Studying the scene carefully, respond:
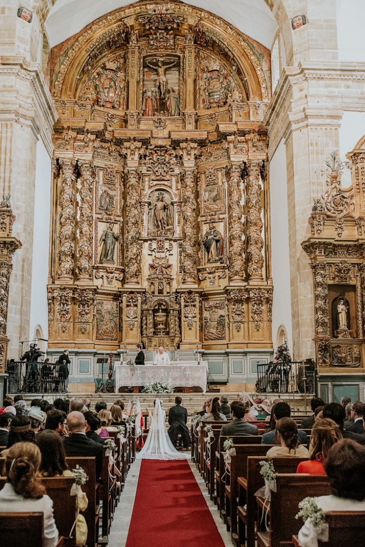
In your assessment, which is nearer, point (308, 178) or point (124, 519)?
point (124, 519)

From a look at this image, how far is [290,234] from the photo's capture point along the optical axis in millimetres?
20078

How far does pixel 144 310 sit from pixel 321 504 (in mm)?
20332

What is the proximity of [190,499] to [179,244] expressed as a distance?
16.2m

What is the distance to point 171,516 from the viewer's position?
7.88 m

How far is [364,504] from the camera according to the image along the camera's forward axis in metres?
3.63

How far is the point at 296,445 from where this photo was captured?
19.3 feet

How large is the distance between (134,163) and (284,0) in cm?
842

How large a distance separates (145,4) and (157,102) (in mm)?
3861

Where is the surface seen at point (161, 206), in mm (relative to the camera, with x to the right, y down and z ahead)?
(-848, -2724, 25109)

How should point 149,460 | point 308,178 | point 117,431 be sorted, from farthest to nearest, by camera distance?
point 308,178 → point 149,460 → point 117,431

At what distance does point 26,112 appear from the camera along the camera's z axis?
19453 millimetres

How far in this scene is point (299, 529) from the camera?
5.00m

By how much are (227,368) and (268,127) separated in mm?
9506

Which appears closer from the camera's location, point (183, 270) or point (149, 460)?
point (149, 460)

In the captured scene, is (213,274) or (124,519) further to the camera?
(213,274)

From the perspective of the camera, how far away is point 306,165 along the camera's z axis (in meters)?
19.0

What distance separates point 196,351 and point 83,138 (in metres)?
9.50

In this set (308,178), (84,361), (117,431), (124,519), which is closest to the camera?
(124,519)

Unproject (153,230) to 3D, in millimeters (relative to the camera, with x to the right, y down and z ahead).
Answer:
(-1178, -1735, 24906)

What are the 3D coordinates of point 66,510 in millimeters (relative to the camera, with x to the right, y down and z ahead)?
(-896, 1830, 4738)

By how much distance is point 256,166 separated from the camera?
79.8 ft

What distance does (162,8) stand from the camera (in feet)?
82.0
